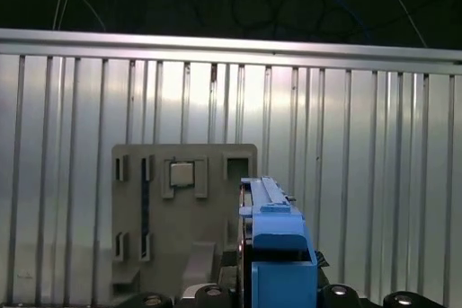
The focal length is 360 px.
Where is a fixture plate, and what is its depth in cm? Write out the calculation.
Position in the image: (186, 207)
Edges: (178, 293), (183, 145)
Size in the image = √((183 - 178)² + (293 - 145)²) = 148 px
Actual size ≈ 21.2 cm
Depth = focal length · actual size / size in the image = 360 · 21.2 / 148 = 51.6 cm
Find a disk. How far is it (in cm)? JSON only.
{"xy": [275, 261], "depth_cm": 11.8}
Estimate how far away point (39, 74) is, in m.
0.514
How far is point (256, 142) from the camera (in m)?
0.523
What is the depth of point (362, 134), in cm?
52.9
